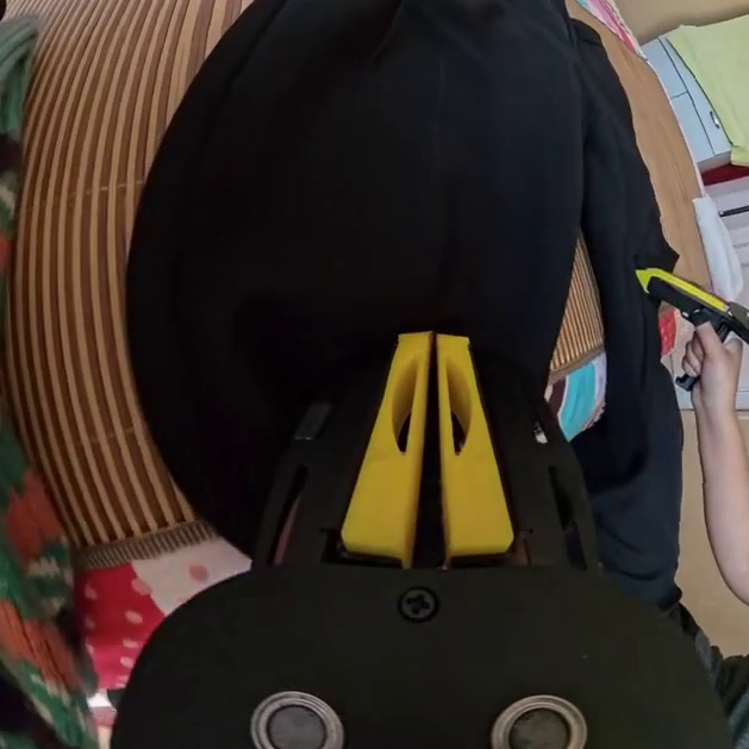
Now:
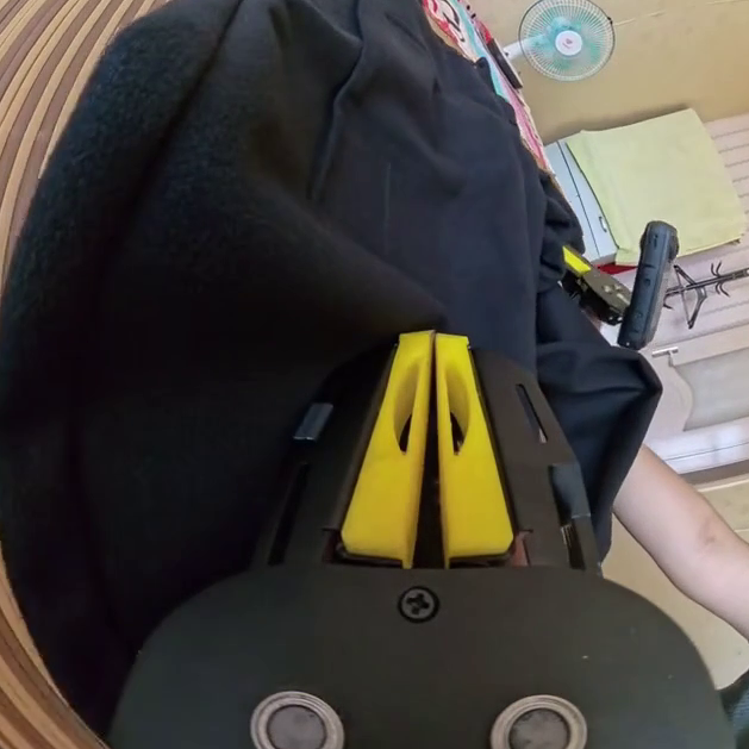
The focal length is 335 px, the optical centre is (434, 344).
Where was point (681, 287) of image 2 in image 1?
out of view
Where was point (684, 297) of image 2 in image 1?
out of view
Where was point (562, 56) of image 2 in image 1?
out of view
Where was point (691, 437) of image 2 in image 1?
out of view
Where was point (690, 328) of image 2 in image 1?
out of view
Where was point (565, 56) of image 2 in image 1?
out of view
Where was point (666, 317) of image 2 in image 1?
out of view
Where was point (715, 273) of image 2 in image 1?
out of view
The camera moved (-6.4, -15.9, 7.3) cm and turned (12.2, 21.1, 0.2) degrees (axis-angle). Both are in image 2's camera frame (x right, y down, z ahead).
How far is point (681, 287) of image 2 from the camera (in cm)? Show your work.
Match in image 1: out of view, so can't triangulate
Estimated depth ≈ 178.8 cm
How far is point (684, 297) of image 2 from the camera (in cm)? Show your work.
Match in image 1: out of view, so can't triangulate
Estimated depth ≈ 181.8 cm
